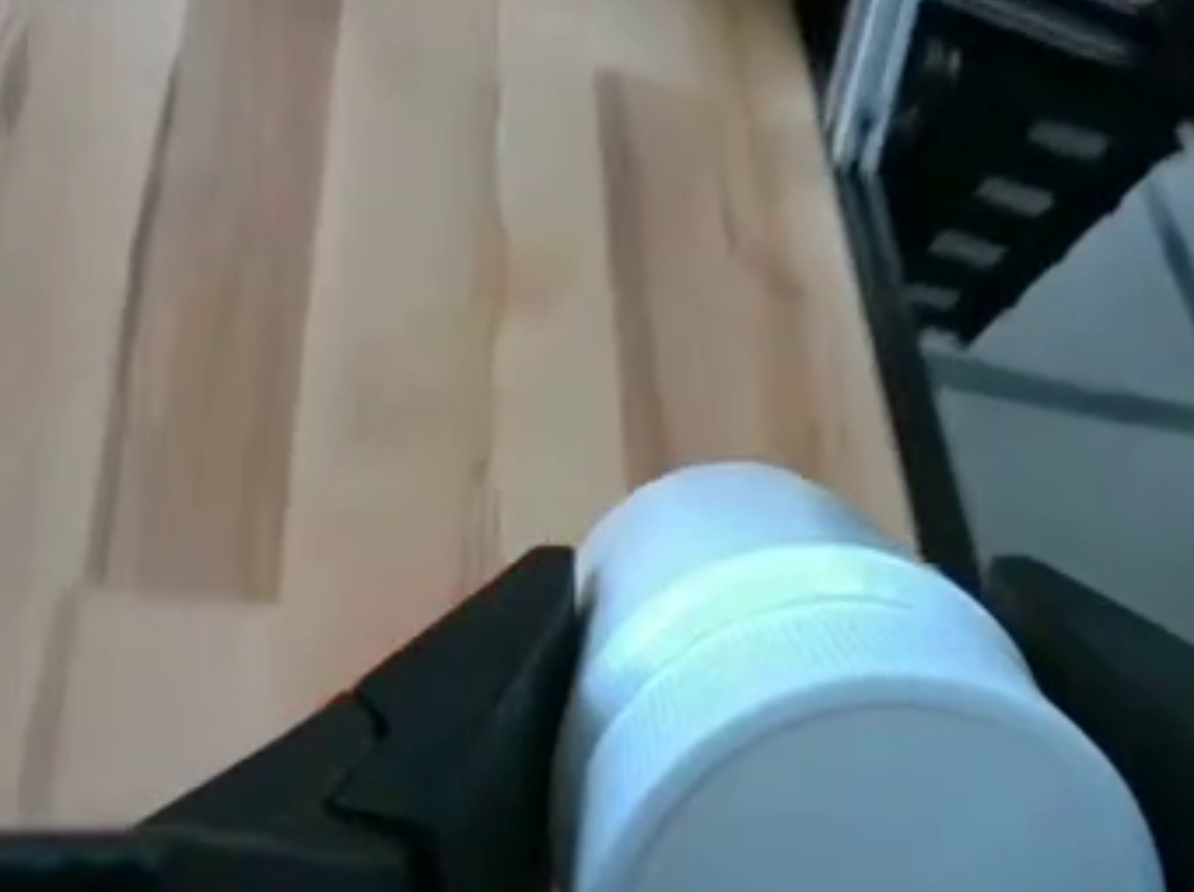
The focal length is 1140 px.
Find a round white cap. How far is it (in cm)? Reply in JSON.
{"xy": [856, 858], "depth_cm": 6.7}
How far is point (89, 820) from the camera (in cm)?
21.5
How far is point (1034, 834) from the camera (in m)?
0.068
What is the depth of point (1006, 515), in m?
1.691
